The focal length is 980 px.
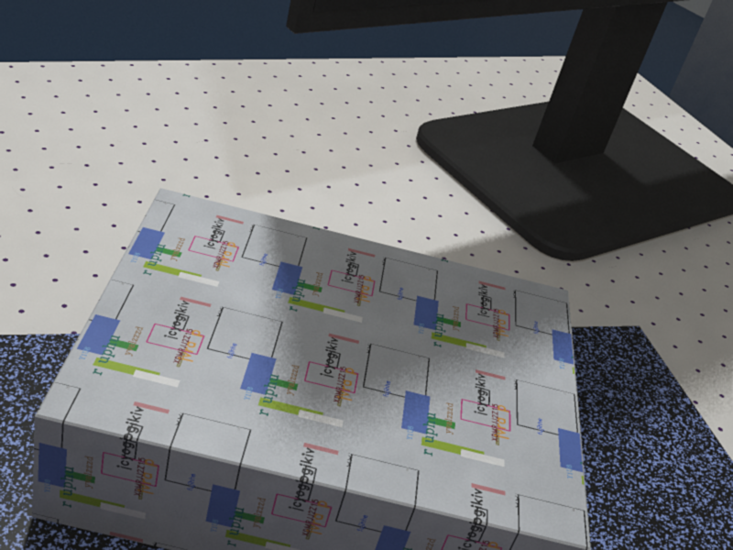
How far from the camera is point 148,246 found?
0.458 meters

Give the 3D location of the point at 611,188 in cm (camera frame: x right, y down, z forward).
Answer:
(17.8, -6.3, 71.6)

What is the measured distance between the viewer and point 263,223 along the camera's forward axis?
0.492 m

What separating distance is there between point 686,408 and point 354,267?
0.212 meters

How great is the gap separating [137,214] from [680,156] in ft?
1.440

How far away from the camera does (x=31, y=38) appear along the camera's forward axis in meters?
2.498

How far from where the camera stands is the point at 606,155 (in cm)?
75.5

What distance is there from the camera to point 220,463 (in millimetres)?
368

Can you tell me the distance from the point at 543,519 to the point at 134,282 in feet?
0.661

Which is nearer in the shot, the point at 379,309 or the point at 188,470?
the point at 188,470

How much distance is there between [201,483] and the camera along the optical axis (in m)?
0.376

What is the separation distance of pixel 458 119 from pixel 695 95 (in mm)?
1417

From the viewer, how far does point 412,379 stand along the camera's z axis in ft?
1.397

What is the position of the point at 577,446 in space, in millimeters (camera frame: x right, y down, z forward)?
(89, 73, 415)

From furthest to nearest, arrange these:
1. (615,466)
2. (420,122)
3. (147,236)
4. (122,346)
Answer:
(420,122) > (615,466) > (147,236) > (122,346)

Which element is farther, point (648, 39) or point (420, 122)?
point (420, 122)

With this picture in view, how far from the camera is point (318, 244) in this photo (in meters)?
0.488
